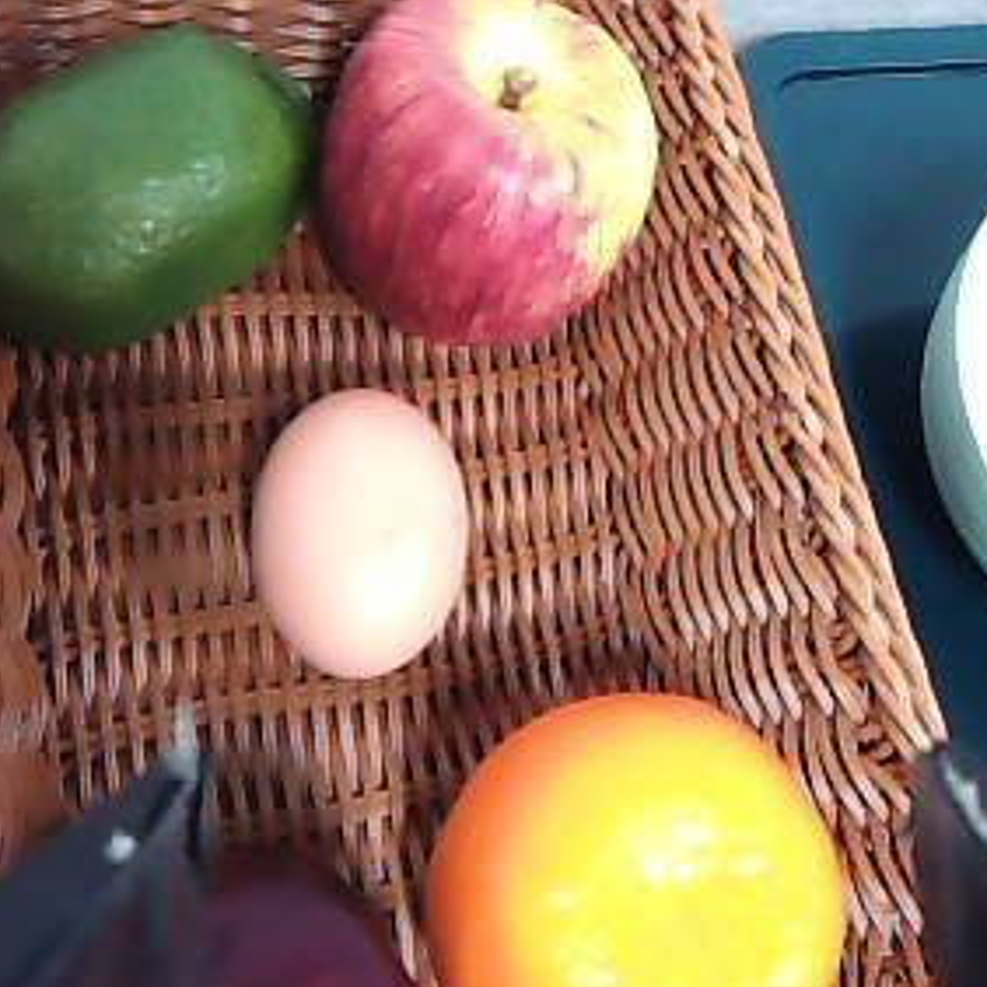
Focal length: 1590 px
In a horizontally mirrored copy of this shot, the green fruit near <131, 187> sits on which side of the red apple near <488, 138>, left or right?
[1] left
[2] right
[2] right
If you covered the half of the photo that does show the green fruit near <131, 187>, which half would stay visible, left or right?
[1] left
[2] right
[2] right
